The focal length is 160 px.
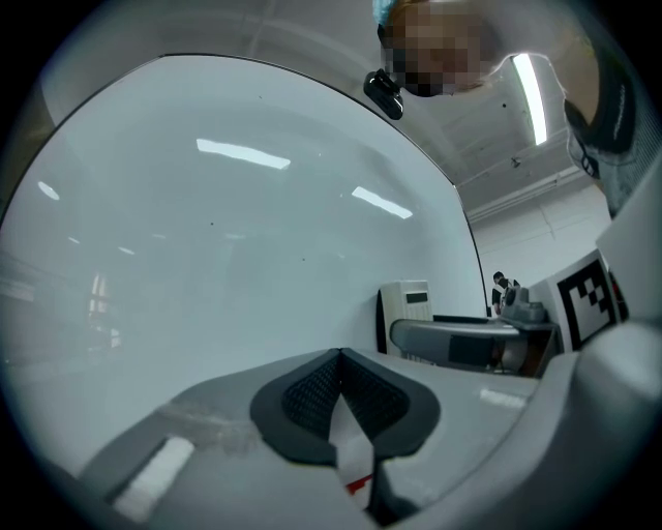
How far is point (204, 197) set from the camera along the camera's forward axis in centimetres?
10.3

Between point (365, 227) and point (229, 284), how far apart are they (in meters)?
0.16

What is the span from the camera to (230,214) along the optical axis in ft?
0.37

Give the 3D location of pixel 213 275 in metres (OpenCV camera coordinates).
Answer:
(-0.090, 0.007, 0.099)

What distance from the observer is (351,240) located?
172mm

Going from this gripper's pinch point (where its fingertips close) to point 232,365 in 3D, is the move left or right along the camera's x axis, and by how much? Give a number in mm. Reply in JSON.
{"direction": "left", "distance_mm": 85}

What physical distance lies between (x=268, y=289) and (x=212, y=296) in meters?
0.04

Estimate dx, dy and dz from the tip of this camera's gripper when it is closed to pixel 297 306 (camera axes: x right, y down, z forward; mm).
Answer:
(-40, -20, 17)

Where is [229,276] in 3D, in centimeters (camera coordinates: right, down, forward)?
(-8.0, 0.7, 10.5)

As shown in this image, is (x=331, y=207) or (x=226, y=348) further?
(x=331, y=207)

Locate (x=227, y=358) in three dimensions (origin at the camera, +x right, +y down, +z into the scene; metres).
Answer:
(-0.079, 0.067, 0.091)

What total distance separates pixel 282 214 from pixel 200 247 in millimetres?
76

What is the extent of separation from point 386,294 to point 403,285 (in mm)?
20

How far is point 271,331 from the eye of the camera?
0.11 meters

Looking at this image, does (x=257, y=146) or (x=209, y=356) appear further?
(x=257, y=146)

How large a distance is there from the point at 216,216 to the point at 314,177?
114 millimetres

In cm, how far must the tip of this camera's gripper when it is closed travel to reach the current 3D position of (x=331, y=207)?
13.5

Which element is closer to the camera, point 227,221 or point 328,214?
point 227,221

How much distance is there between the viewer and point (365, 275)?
0.564ft

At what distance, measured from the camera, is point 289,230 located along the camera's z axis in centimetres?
13.8

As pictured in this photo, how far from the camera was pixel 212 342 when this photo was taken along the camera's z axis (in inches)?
3.46

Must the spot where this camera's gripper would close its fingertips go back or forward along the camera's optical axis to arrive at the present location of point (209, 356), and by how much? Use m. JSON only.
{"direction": "back", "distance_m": 0.026}

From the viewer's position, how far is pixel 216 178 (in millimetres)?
110

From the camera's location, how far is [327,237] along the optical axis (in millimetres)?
158

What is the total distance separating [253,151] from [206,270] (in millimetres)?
132
